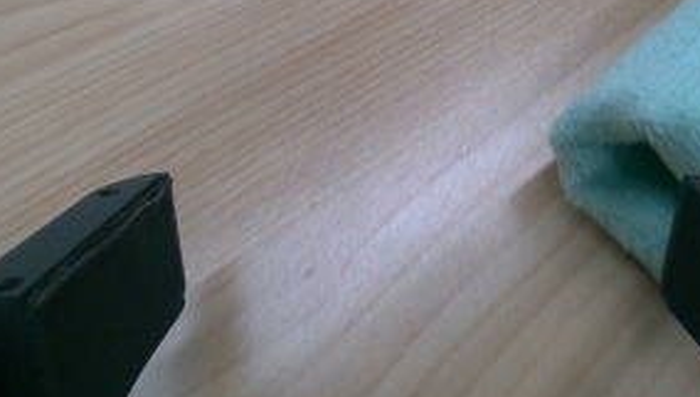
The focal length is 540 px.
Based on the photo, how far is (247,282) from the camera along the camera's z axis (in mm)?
117

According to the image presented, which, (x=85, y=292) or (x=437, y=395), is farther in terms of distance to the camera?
(x=437, y=395)

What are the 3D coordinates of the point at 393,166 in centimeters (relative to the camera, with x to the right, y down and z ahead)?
(1.1, -0.8, 12.8)

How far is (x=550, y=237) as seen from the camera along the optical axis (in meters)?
0.120

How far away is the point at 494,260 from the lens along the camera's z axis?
11.8 centimetres

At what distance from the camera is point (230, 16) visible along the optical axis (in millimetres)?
146

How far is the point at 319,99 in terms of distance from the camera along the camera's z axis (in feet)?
0.444

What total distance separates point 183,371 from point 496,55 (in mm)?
108

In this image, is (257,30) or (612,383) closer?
(612,383)

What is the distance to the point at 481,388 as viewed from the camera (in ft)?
0.354

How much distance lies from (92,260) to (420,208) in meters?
0.072

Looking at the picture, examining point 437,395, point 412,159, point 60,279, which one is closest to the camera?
point 60,279

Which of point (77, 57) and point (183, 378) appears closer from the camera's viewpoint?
point (183, 378)

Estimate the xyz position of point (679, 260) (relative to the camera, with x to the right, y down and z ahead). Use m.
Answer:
(0.055, 0.010, 0.084)

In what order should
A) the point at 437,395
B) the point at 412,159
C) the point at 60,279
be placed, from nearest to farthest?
1. the point at 60,279
2. the point at 437,395
3. the point at 412,159

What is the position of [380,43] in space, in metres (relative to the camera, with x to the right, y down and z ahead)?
(0.009, -0.041, 0.142)

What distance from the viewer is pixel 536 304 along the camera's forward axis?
0.114 metres

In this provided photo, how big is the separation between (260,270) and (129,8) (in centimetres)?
8.2

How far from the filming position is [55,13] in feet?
0.479

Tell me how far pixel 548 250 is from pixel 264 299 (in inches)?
2.53

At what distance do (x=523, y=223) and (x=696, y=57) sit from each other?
0.048m

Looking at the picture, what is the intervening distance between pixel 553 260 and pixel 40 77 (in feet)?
0.431

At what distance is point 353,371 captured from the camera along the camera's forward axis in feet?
0.359
